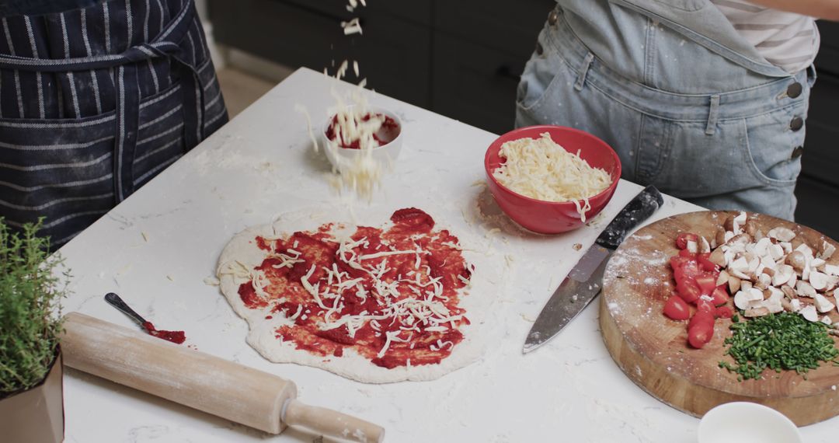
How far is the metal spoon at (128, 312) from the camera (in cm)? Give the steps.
Edge pixels: (105, 294), (146, 328)
Actual size across the line of sight: about 8.0 cm
Apparent size = sqrt((146 - 105)^2 + (328 - 294)^2) = 53 px
Focal length: about 790 px
Distance = focal length * actual size / apparent size = 790 * 8.0 / 53 = 119.2 cm
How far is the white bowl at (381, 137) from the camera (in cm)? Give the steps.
Edge pixels: (320, 139), (401, 139)
Actual size across the line of sight: about 14.8 cm
Apparent size = 401 - 320 = 81 px
Distance = focal length * actual size / apparent size = 790 * 14.8 / 81 = 144.3 cm
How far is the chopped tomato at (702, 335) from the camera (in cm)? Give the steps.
Edge pixels: (687, 334), (713, 334)
Actual size across the line of sight: about 3.7 cm
Apparent size = 713 - 687 = 26 px
Distance = focal length * actual size / apparent size = 790 * 3.7 / 26 = 112.4 cm
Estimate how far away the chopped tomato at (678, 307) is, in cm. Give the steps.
Edge pixels: (666, 301), (688, 318)
Actual size across the line of sight: about 4.1 cm
Apparent size = sqrt((688 - 666)^2 + (318 - 301)^2) = 28 px
Distance = focal length * actual size / apparent size = 790 * 4.1 / 28 = 115.7 cm
